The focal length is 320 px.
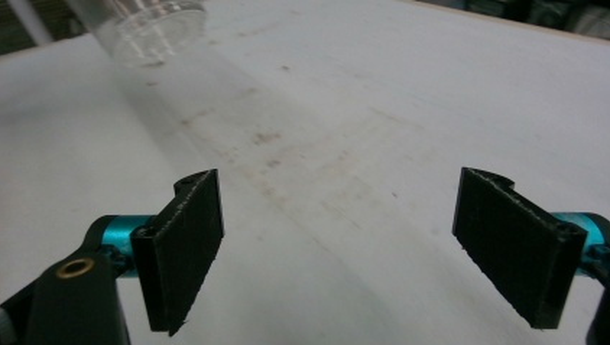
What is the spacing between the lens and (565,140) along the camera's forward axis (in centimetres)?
21.3

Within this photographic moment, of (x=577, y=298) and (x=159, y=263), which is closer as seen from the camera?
(x=159, y=263)

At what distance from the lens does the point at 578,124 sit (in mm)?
224

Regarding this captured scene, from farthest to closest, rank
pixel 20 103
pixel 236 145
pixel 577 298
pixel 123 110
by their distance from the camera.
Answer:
pixel 20 103, pixel 123 110, pixel 236 145, pixel 577 298

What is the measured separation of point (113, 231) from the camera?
0.073 metres

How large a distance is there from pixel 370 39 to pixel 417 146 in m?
0.194

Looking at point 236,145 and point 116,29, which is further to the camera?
point 236,145

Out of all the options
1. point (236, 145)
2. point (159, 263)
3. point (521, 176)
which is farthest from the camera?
point (236, 145)

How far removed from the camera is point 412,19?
39.7 cm

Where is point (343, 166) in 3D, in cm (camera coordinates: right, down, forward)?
(2.6, -0.4, 21.0)

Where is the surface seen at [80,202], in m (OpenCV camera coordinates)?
(-0.146, 0.020, 0.203)

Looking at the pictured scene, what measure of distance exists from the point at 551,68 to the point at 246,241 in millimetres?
309

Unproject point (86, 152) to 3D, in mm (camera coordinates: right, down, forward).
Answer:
(-169, -16, 241)

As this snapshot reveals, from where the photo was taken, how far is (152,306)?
6.7 centimetres

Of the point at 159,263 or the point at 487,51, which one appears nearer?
the point at 159,263

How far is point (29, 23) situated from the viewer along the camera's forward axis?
5.033 feet

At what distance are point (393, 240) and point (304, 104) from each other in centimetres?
14.7

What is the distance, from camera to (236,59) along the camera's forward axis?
1.137ft

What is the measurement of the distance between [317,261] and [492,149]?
5.70 inches

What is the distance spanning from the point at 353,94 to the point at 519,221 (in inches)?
8.56

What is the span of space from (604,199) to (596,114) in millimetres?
93

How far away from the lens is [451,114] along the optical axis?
0.801 ft

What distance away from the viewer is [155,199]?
7.88 inches
